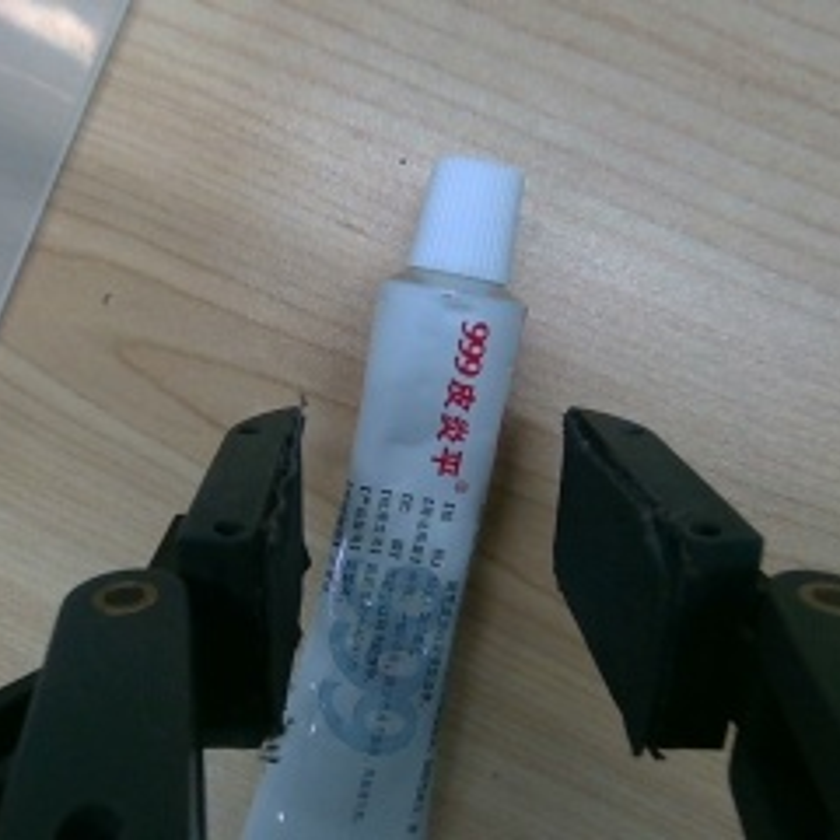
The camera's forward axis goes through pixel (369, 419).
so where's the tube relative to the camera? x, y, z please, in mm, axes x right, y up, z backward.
(-3, -54, -114)
